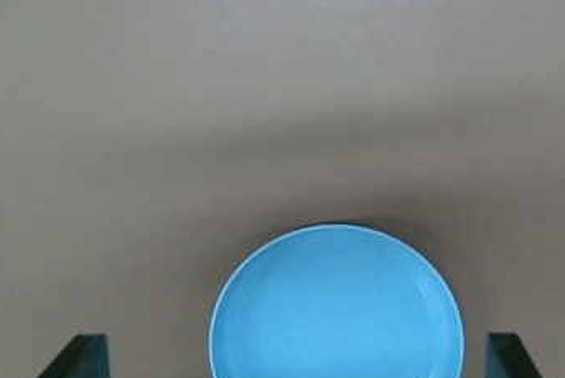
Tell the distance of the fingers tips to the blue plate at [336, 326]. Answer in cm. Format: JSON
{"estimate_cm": 37.0}
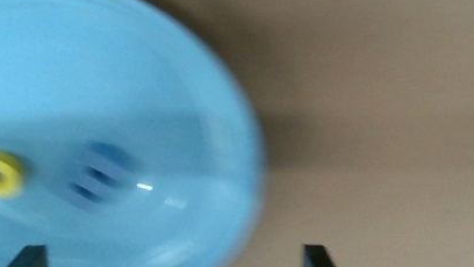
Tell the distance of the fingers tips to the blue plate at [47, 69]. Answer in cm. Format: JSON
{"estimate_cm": 10.6}
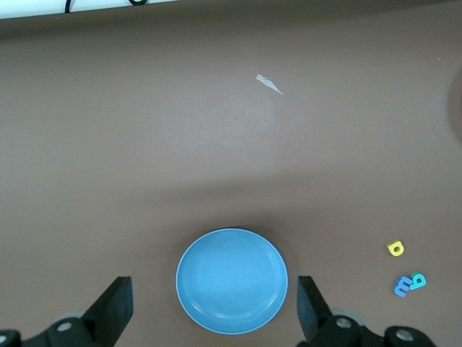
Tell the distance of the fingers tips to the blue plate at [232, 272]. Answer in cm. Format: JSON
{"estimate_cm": 37.0}
